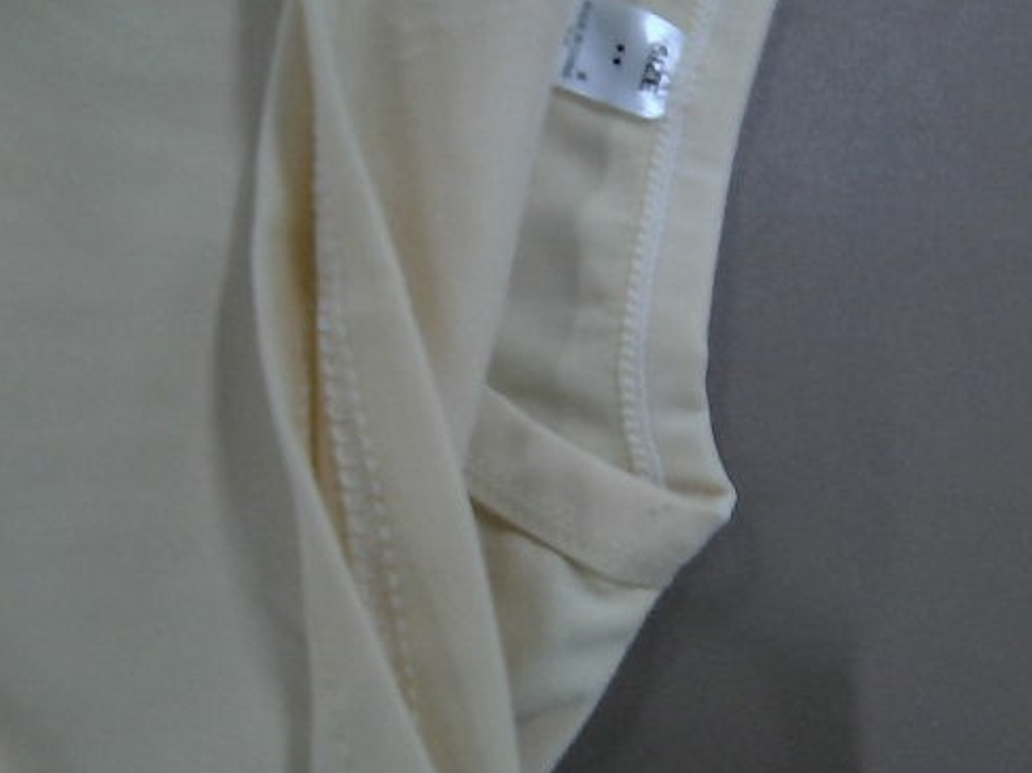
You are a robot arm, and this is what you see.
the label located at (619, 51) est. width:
2.2 cm
